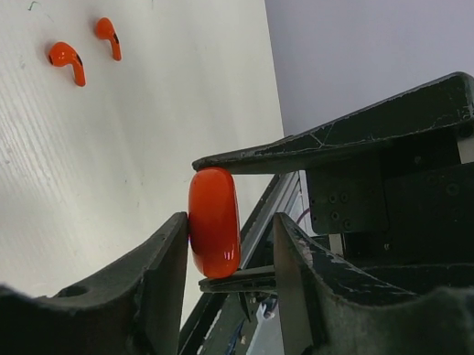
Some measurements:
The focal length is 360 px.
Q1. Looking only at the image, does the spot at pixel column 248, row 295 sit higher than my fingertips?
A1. No

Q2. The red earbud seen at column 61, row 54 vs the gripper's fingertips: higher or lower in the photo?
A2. Higher

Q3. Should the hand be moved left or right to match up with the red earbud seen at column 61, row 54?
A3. Left

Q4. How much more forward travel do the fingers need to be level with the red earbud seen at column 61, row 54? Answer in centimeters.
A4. About 11.8 cm

